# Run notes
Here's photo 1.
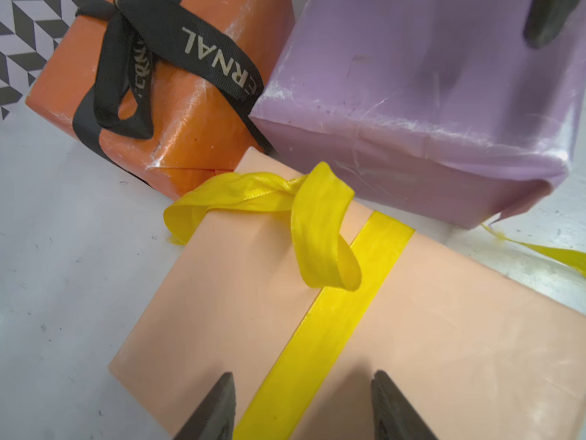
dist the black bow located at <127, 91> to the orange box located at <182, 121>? About 1.5 inches.
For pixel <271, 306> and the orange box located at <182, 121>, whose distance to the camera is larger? The orange box located at <182, 121>.
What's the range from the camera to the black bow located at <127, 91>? About 5.6 inches.
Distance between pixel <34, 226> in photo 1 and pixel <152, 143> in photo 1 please About 8.6 inches.
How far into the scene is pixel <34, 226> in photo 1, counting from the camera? About 9.6 inches.
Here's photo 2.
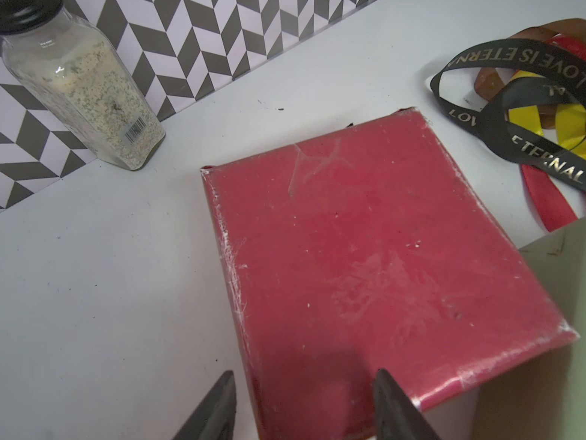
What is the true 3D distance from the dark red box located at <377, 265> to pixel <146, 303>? About 6.6 inches.
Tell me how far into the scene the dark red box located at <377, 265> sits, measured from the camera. About 4.6 inches.
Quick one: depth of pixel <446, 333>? About 4.0 inches.
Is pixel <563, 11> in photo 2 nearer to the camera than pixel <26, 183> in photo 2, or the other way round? Pixel <26, 183> in photo 2.
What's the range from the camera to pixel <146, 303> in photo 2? About 7.2 inches.
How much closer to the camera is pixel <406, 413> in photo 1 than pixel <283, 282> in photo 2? 1.8 inches.
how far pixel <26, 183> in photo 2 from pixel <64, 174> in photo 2 About 1.1 inches.
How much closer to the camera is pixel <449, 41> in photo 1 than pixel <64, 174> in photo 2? 4.5 inches.
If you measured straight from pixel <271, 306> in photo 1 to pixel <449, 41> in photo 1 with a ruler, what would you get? About 5.6 inches.
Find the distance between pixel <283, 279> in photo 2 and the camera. About 4.5 inches.
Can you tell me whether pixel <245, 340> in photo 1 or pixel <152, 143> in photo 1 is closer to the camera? Pixel <245, 340> in photo 1.
